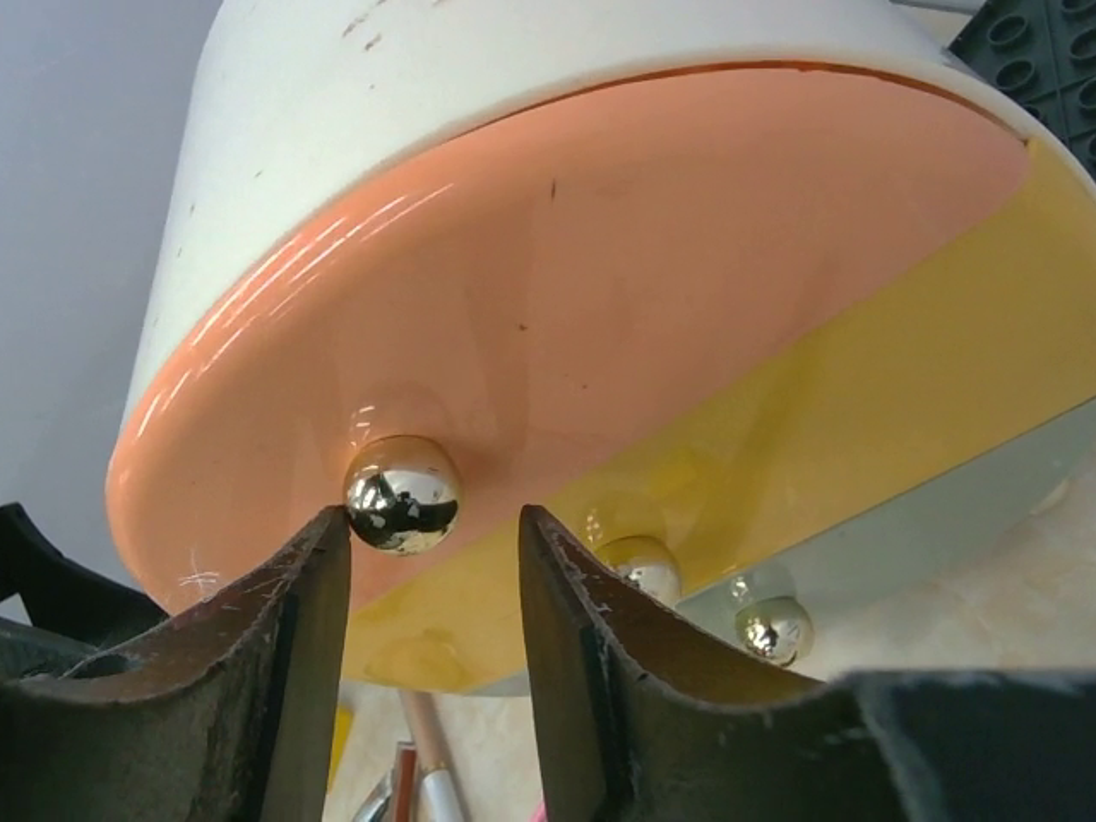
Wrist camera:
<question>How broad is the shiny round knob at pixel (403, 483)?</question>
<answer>Around 2.1cm, I'd say.</answer>
